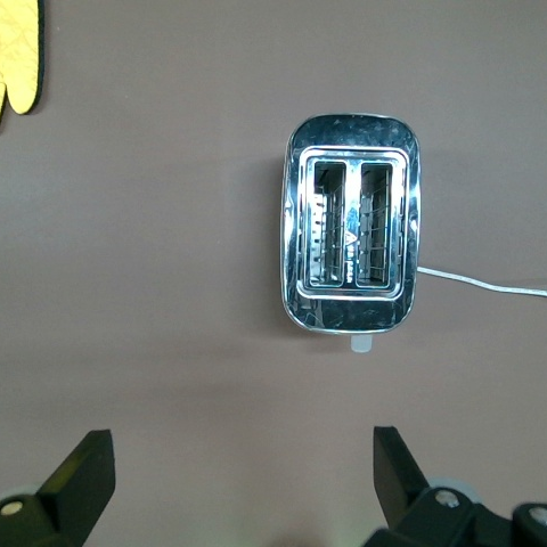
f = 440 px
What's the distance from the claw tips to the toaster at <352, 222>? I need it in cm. Roughly 37.1 centimetres.
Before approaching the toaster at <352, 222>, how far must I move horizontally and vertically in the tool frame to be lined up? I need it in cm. 10.5 centimetres right and 8.0 centimetres up.
